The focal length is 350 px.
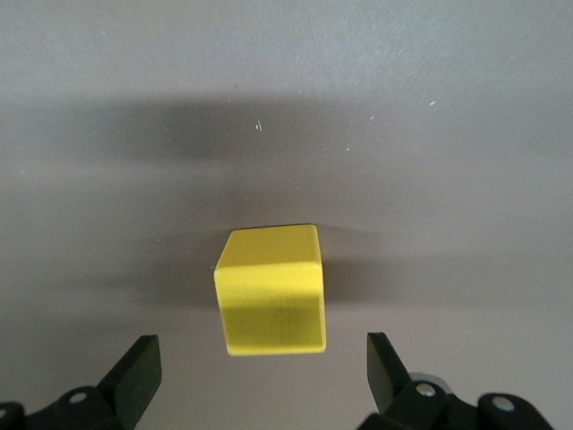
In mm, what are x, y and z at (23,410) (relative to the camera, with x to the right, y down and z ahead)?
(-78, 58, 104)

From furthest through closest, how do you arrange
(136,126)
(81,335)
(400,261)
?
(81,335)
(400,261)
(136,126)

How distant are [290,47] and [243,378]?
0.698ft

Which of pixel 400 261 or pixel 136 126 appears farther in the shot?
pixel 400 261

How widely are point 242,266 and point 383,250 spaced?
0.090 meters

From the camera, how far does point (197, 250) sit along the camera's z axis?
21.4 cm

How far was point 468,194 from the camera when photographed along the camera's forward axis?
196 mm

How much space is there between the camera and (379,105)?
18.2 cm

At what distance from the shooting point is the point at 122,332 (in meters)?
0.236

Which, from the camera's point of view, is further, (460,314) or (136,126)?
(460,314)

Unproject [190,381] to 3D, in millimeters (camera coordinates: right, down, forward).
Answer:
(-68, 118, 249)

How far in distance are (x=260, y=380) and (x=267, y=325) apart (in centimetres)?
9.7

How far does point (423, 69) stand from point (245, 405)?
0.809ft

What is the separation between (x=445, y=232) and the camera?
0.204 m

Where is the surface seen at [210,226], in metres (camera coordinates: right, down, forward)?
(-0.045, 0.007, 0.209)

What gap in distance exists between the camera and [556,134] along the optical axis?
0.183 meters

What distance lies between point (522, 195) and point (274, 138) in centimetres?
14.2

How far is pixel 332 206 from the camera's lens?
0.662 ft

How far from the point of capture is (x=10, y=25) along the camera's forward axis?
0.576ft

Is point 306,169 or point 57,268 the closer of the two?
point 306,169

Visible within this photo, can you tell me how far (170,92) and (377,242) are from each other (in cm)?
14.2

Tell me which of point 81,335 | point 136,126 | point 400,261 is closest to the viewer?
point 136,126

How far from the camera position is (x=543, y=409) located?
246 millimetres
